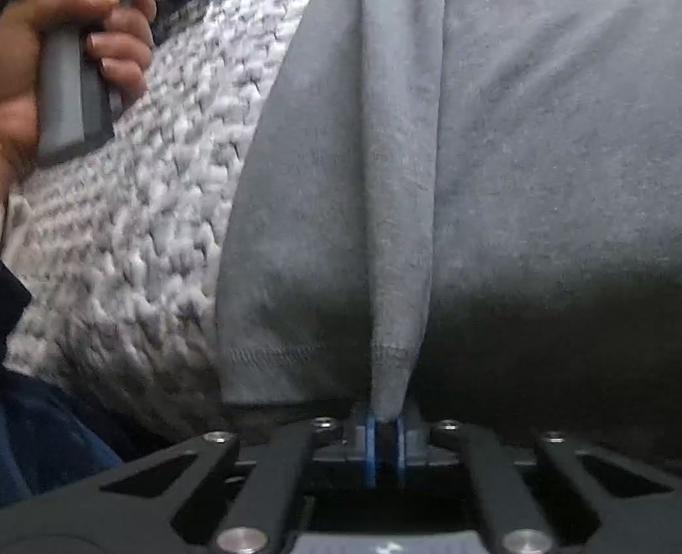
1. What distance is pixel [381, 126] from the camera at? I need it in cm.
About 17.6cm
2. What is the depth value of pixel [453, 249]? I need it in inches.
About 6.1in
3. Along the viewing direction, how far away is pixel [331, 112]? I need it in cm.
About 20.5cm
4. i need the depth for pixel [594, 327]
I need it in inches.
About 5.3in
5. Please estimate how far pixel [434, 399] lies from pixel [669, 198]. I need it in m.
About 0.107m
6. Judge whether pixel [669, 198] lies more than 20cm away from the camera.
No
